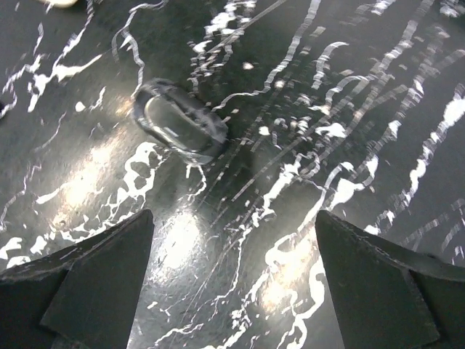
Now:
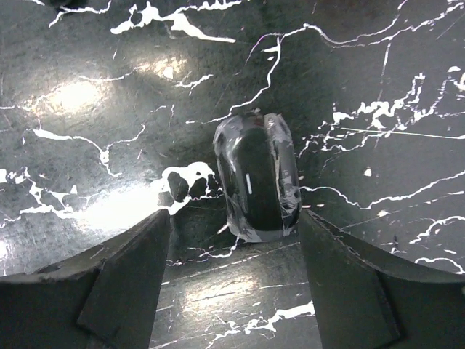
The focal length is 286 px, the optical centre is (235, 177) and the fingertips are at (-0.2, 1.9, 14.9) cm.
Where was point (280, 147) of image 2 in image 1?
[170, 94]
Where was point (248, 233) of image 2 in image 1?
[197, 159]
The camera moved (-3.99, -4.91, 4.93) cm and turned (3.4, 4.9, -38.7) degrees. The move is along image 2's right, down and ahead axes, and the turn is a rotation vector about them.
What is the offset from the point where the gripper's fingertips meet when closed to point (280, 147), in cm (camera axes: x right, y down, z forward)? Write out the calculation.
In image 1: (170, 94)
Lens distortion: small
With the camera's turn undone = (170, 94) rotated by (-3.4, -4.9, 38.7) degrees = (208, 80)
Parallax in x = 208 − 280 = -72 px
Pixels from centre = 208 − 235 = -27 px
Depth = (focal length × move right − pixels from centre × move ahead) ÷ parallax = (286 × (-3.99) − (-27) × 4.93) ÷ (-72) = (-1141.14 − (-133.11)) ÷ (-72) = -1008.03 ÷ (-72) = 14.0 cm
Right of the camera = (x − centre x) × depth ÷ focal length = (280 − 235) × 14.0 ÷ 286 = 2.2 cm
Down from the camera = (y − centre y) × depth ÷ focal length = (147 − 177) × 14.0 ÷ 286 = -1.5 cm
From the fingertips = (right, down, depth) − fingertips = (2.2, -1.5, 14.0) − (-0.2, 1.9, 14.9) = (2.4, -3.4, -0.9) cm
If I closed now, would that point be between the fingertips? no
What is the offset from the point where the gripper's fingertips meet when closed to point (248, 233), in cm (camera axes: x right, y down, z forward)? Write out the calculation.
In image 1: (197, 159)
Lens distortion: small
With the camera's turn undone = (197, 159) rotated by (-3.4, -4.9, 38.7) degrees = (188, 147)
Parallax in y = 147 − 233 = -86 px
Pixels from centre = 147 − 177 = -30 px
Depth = (focal length × move down − pixels from centre × move ahead) ÷ parallax = (286 × (-4.91) − (-30) × 4.93) ÷ (-86) = (-1404.26 − (-147.9)) ÷ (-86) = -1256.36 ÷ (-86) = 14.6 cm
Right of the camera = (x − centre x) × depth ÷ focal length = (248 − 235) × 14.6 ÷ 286 = 0.7 cm
Down from the camera = (y − centre y) × depth ÷ focal length = (233 − 177) × 14.6 ÷ 286 = 2.9 cm
From the fingertips = (right, down, depth) − fingertips = (0.7, 2.9, 14.6) − (-0.2, 1.9, 14.9) = (0.9, 1.0, -0.3) cm
If I closed now, would that point be between the fingertips? yes
